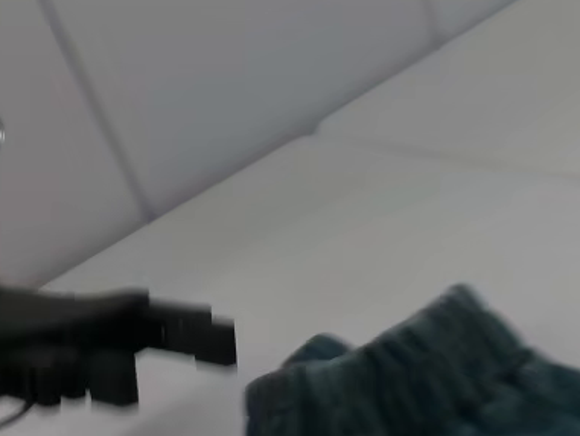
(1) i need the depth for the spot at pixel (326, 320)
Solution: Roughly 24.7 in from the viewpoint.
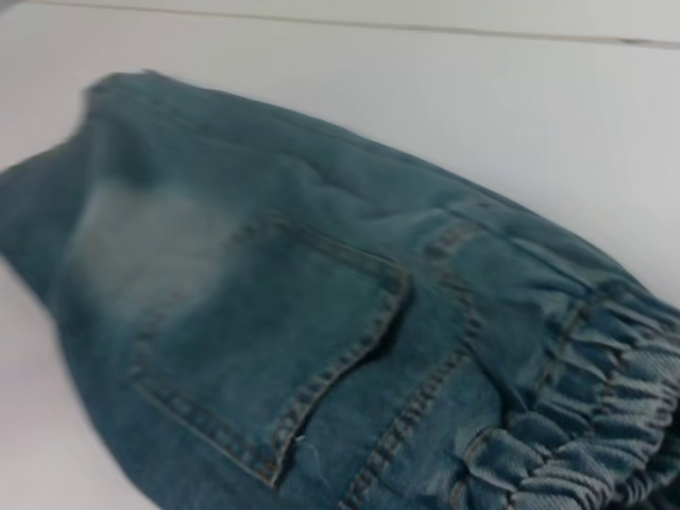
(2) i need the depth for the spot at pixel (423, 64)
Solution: Roughly 15.6 in from the viewpoint.
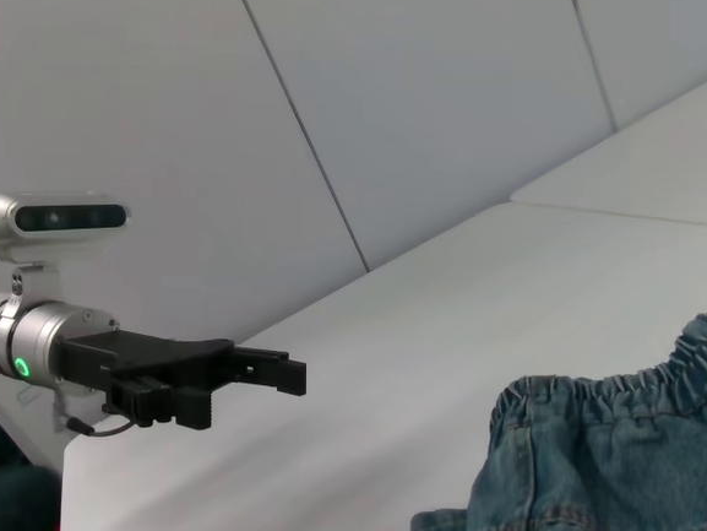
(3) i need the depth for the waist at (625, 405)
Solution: Roughly 13.8 in from the viewpoint.
